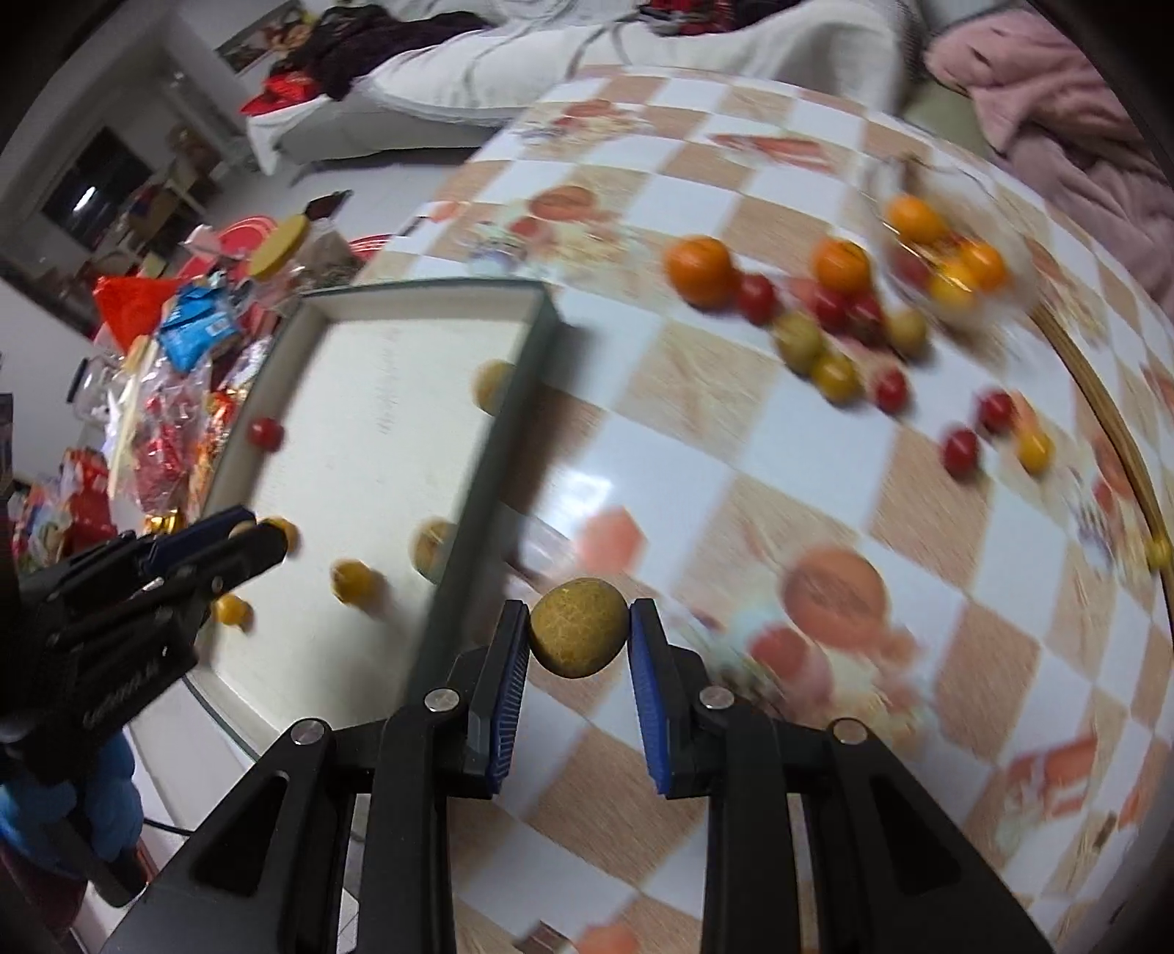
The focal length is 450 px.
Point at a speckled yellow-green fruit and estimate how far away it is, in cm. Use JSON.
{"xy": [580, 621], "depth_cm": 10.8}
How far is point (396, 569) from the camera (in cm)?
21.5
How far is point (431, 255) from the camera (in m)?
0.289
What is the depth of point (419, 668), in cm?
17.2
